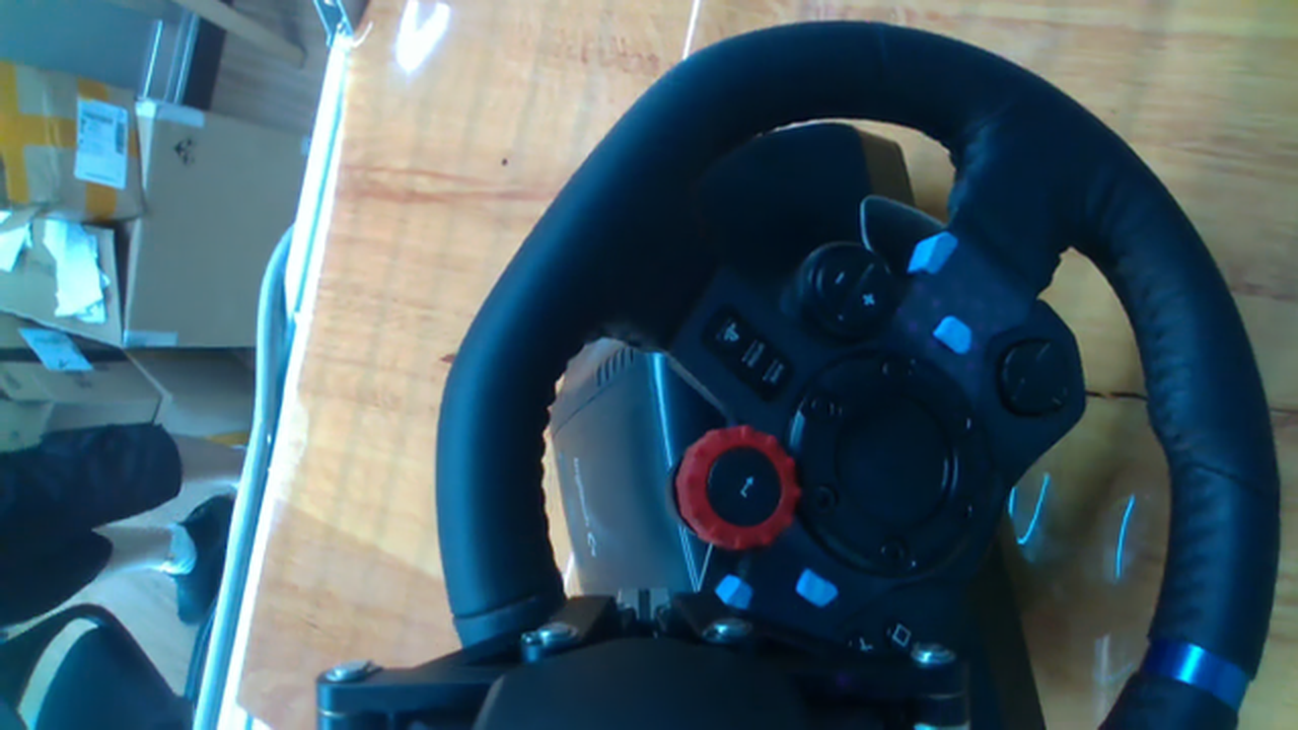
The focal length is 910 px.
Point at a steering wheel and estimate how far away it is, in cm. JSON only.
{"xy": [615, 272], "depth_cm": 25.0}
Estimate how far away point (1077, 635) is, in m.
0.41
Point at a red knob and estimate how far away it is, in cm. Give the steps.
Pixel: (737, 475)
Opposite edges: (727, 428), (747, 548)
Size in the image = √((747 − 727)² + (548 − 428)²) = 122 px
Physical size ≈ 3.4 cm
Distance from the camera = focal length × physical size / size in the image = 910 × 3.4 / 122 = 25.4 cm
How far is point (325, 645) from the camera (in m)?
0.62
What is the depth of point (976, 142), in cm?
28.5
